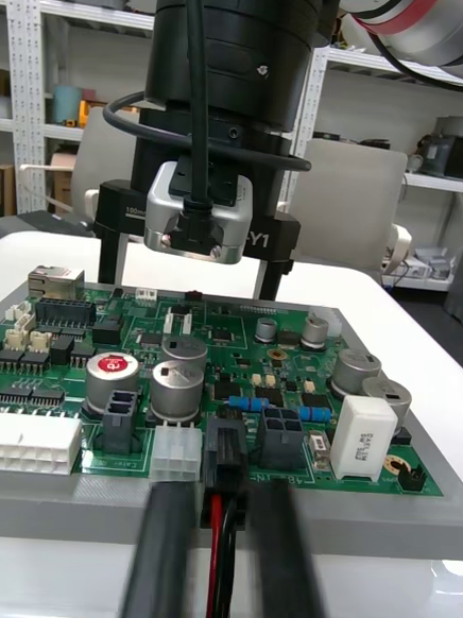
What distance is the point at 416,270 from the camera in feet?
9.069

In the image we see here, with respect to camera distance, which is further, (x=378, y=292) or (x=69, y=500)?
(x=378, y=292)

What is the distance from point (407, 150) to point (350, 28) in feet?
2.951

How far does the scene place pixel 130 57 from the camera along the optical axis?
258.4 centimetres

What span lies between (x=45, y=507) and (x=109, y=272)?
0.170 metres

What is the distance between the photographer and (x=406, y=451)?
14.5cm

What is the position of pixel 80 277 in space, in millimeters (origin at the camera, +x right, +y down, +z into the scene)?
(-88, -18, 243)

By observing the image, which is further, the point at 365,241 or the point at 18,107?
the point at 18,107

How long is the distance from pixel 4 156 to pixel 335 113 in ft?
7.130

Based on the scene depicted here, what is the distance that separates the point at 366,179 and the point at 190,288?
142.5 centimetres

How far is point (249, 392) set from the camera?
0.168 metres

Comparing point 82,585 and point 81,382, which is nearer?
point 82,585

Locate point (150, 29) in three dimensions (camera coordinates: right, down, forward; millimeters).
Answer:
(-428, -1479, 2161)

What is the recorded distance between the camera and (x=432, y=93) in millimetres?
2742

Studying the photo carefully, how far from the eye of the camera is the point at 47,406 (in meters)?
0.148

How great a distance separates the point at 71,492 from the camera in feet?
0.376

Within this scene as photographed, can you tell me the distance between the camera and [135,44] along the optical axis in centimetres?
255.2

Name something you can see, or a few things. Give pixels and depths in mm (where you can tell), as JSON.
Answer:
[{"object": "wire harness", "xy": [221, 545]}, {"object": "white connector", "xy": [175, 455], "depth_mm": 119}, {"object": "black connector", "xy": [283, 435], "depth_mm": 126}, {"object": "small black plug", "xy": [224, 453]}]
